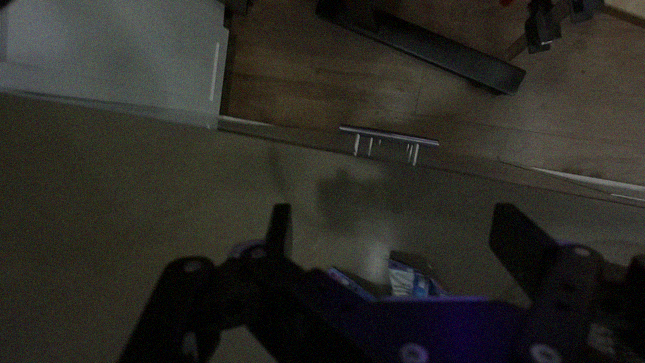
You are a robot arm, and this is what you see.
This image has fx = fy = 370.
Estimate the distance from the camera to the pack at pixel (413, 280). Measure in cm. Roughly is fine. 34
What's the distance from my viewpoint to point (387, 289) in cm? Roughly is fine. 37
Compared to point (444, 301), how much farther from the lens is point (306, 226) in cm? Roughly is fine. 28
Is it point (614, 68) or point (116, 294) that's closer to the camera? point (116, 294)
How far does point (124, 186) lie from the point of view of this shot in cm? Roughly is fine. 42
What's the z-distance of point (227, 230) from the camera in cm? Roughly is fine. 40
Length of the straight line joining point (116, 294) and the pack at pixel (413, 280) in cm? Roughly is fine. 34
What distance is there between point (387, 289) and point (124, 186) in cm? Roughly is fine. 31
